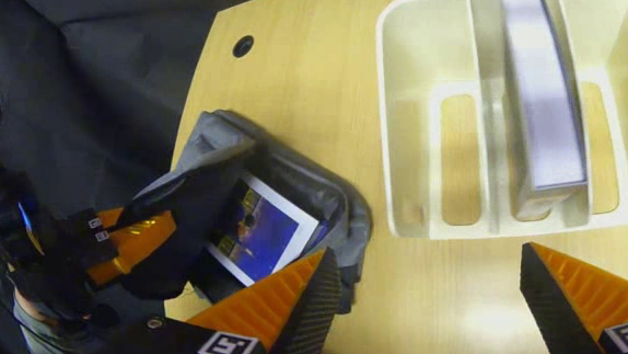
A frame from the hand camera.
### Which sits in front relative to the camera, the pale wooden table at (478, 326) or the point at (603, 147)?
The point at (603, 147)

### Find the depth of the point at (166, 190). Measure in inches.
13.2 inches

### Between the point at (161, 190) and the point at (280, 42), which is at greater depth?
The point at (280, 42)

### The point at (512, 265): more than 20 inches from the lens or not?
No

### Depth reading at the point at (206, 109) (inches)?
27.4 inches

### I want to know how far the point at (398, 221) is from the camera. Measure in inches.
12.1 inches

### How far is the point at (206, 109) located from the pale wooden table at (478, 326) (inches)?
25.1 inches

